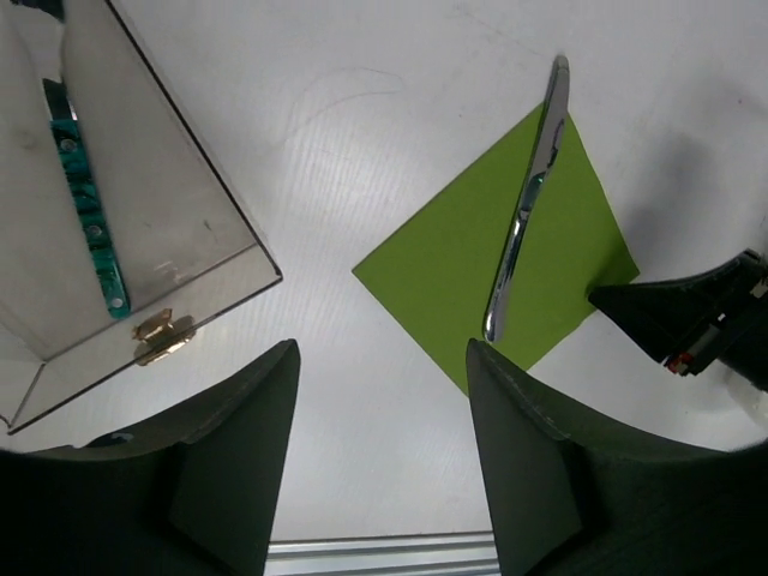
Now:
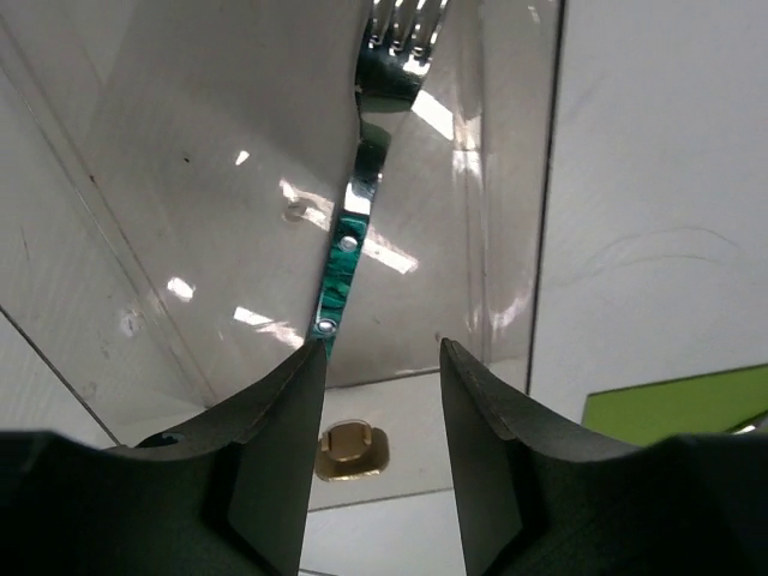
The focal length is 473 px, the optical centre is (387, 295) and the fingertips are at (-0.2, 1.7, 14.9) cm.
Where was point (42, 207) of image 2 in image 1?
out of view
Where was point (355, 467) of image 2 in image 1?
[165, 343]
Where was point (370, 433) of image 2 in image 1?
[170, 312]
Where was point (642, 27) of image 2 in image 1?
out of view
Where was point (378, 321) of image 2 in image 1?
[149, 224]
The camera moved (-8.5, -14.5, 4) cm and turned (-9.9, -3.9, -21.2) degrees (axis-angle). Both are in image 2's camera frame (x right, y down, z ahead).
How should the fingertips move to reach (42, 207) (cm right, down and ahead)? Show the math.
Match in image 1: out of view, so can't triangulate
Depth ≈ 17.6 cm
Right of the camera ≈ -13.0 cm
Down from the camera ≈ -3.3 cm
From the fingertips = (right, down, depth) - fingertips = (-13.0, -3.3, 17.6) - (-0.2, 1.7, 14.9) = (-12.8, -5.0, 2.7) cm
Would the fingertips close on that exact spot? no
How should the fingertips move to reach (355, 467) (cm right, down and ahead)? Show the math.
Match in image 1: (165, 343)
Lens distortion: small
Corrected for the turn = (165, 343) rotated by (9.9, 3.9, 21.2) degrees = (213, 186)
Shift in y = 186 - 467 = -281 px
Pixels from centre = 186 - 295 = -109 px
Depth = (focal length × move down - pixels from centre × move ahead) / shift = (473 × (-14.5) - (-109) × 4) / (-281) = (-6858.5 - (-436)) / (-281) = -6422.5 / (-281) = 22.9 cm
Right of the camera = (x - centre x) × depth / focal length = (355 - 387) × 22.9 / 473 = -1.5 cm
Down from the camera = (y - centre y) × depth / focal length = (467 - 295) × 22.9 / 473 = 8.3 cm
From the fingertips = (right, down, depth) - fingertips = (-1.5, 8.3, 22.9) - (-0.2, 1.7, 14.9) = (-1.3, 6.6, 8.0) cm
Would the fingertips close on that exact spot? no
